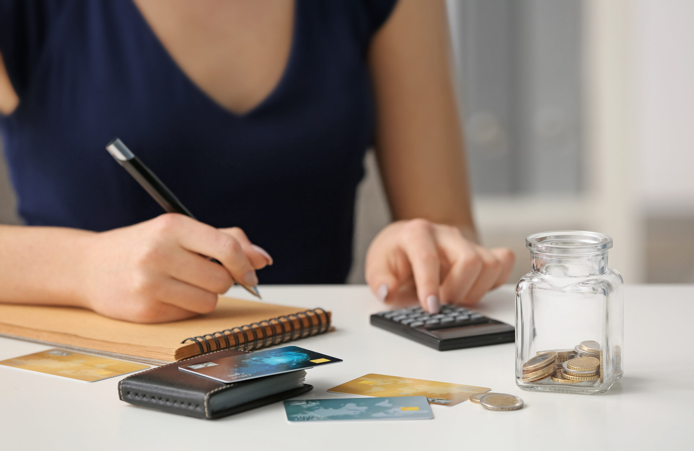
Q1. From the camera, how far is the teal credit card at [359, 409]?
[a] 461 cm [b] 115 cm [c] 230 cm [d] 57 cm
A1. d

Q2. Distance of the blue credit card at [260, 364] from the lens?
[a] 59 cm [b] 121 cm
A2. a

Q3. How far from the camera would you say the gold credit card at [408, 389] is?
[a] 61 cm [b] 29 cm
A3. a

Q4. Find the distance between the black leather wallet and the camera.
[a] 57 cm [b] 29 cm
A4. a

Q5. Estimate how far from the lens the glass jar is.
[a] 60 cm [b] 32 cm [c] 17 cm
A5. a

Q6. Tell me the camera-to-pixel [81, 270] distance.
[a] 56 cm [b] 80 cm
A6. b

